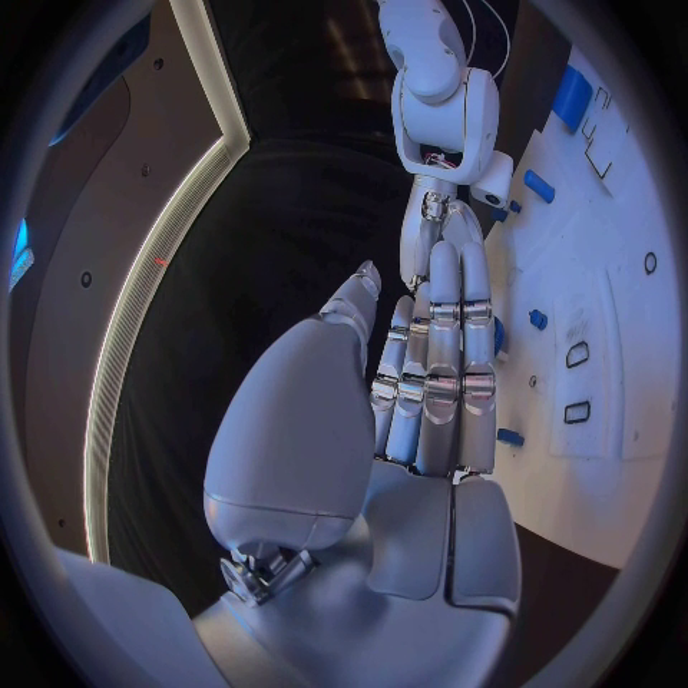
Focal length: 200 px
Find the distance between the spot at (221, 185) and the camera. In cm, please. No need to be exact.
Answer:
99
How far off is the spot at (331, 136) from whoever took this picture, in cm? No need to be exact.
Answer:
101
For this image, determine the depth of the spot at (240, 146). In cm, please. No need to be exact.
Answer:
104
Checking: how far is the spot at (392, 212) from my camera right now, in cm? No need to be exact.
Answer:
79
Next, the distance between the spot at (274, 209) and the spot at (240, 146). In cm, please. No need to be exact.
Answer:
80
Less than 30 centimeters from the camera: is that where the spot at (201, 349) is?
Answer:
no
